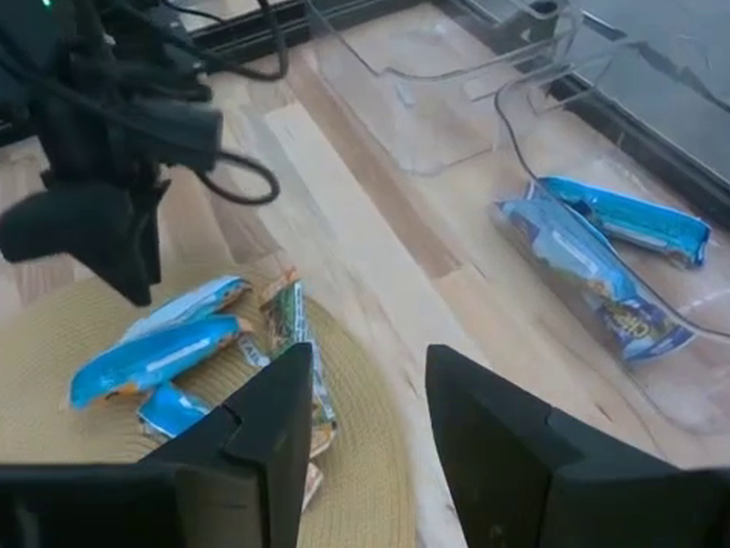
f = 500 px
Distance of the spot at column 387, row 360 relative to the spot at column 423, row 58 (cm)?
37.8cm
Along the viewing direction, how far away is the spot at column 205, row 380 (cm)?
35.0cm
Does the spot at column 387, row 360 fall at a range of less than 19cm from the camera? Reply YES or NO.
NO
